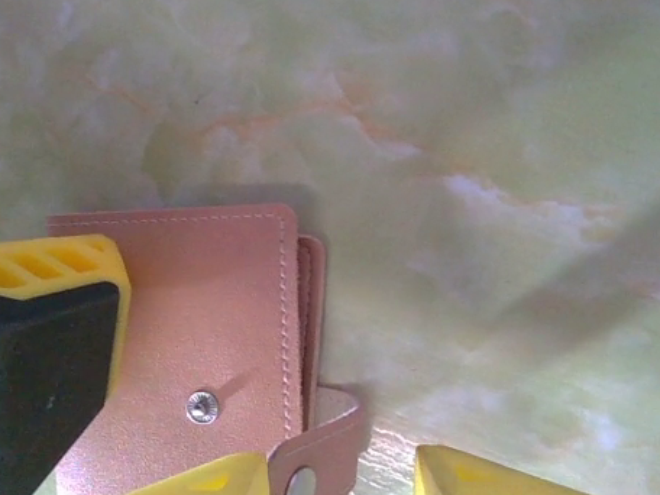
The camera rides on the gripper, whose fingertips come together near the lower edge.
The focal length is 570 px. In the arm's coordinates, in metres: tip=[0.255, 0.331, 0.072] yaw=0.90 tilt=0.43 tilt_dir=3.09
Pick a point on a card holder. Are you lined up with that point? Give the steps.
Card holder: pixel (210, 326)
Spot straight below the gripper: (395, 371)
Offset right in the image ≈ -0.048 m
Offset up in the image ≈ 0.012 m
Image right, in the arm's axes = (cos(yaw), sin(yaw)) = (cos(0.90), sin(0.90)) = (0.622, 0.783)
Image up, in the arm's axes = (-sin(yaw), cos(yaw)) = (-0.783, 0.622)
Move = offset right × image right + offset up × image up = -0.048 × (0.622, 0.783) + 0.012 × (-0.783, 0.622) = (-0.039, -0.030) m
Target = tip + move = (0.255, 0.331) + (-0.039, -0.030) = (0.216, 0.301) m
Distance to move = √((-0.039)² + (-0.030)²) = 0.049 m
Lined up (within 0.02 m)? 0.049 ≥ 0.02, so no
